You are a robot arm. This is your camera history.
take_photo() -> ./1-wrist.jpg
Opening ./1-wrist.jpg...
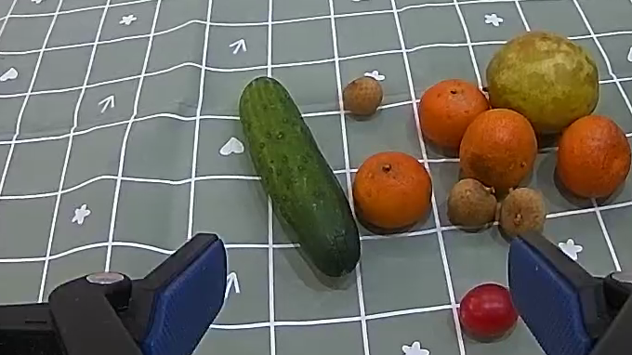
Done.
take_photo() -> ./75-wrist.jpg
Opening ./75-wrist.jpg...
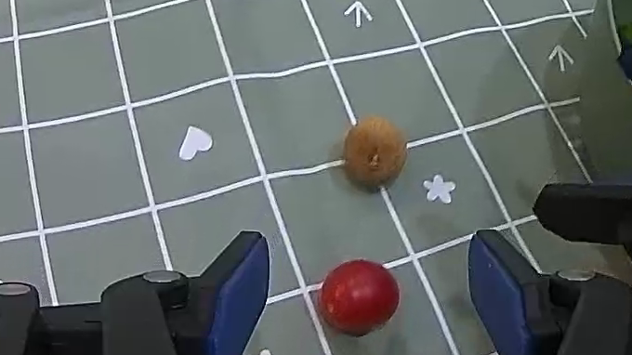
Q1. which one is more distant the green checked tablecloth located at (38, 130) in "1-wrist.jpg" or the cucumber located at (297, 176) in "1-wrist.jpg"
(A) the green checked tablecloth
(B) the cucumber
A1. A

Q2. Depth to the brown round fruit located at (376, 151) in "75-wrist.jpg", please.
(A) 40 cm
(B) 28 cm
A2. B

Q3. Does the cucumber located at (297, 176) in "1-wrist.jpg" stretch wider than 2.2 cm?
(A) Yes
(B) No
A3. A

